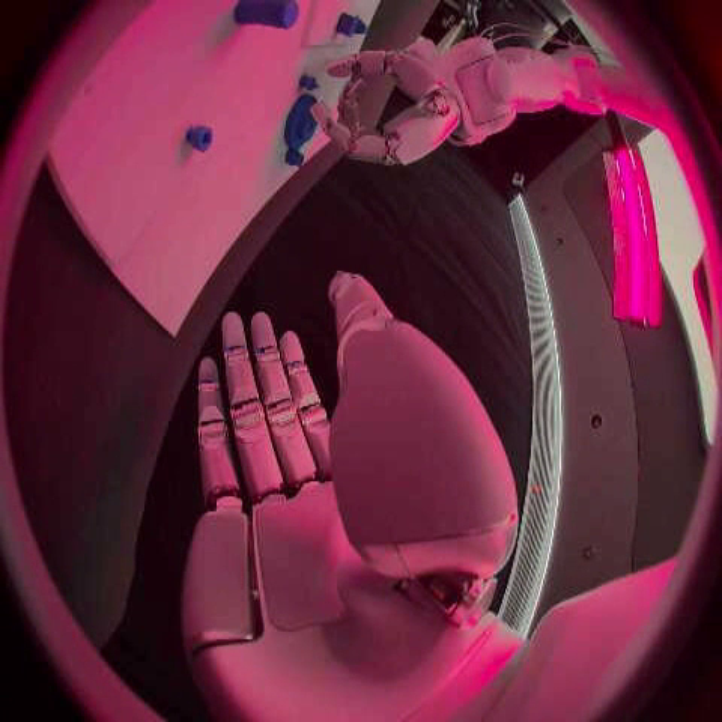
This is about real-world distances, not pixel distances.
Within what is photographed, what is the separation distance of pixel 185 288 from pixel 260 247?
165mm

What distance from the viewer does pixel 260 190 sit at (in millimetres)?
200

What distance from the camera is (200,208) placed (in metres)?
0.126

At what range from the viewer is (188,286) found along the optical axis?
6.26 inches

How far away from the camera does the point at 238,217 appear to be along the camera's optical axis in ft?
0.619

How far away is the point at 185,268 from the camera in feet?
0.474

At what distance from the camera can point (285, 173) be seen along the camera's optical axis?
22.8 cm

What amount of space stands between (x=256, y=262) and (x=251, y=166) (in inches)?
5.64

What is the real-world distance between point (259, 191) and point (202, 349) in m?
0.187

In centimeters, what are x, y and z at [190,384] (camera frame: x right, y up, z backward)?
(-22.7, -2.7, -22.1)

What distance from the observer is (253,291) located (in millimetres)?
283

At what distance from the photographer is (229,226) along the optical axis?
182 mm

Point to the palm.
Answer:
(324, 498)

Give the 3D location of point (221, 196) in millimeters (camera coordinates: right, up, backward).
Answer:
(-129, 127, -144)

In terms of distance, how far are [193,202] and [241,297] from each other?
6.58 inches
